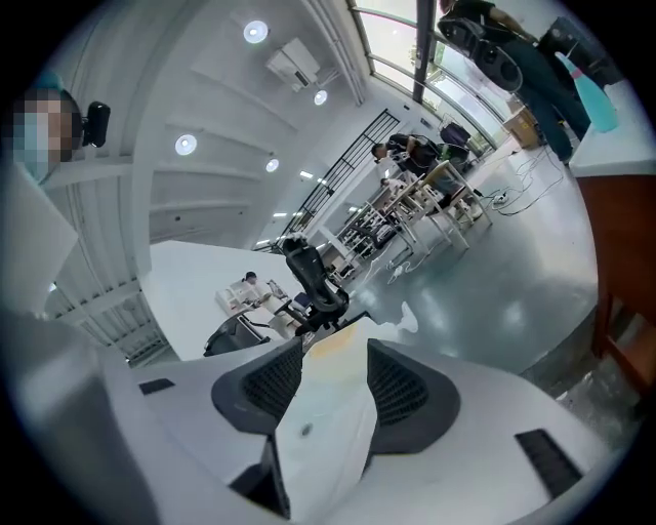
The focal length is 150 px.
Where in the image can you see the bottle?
(593, 102)

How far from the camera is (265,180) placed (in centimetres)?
631.2

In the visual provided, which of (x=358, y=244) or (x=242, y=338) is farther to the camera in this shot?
(x=358, y=244)

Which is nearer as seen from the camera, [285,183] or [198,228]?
[198,228]

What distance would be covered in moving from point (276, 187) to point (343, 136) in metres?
3.721

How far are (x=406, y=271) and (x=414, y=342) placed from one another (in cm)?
123.3

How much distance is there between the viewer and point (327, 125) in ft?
16.411

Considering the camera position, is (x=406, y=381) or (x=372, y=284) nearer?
(x=406, y=381)

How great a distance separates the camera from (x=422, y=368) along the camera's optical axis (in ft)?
0.201

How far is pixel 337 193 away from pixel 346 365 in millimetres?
6332

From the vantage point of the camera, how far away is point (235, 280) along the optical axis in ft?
10.617

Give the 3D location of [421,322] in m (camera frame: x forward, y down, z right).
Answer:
(0.944, 0.416, 0.630)

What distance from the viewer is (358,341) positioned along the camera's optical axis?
0.944ft

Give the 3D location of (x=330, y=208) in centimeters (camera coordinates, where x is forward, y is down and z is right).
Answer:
(619.0, -223.0, -1.0)

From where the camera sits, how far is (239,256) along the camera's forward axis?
12.231 ft

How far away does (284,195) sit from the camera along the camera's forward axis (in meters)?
6.978

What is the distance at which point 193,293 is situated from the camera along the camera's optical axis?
2331 millimetres

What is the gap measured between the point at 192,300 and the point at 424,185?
3.741m
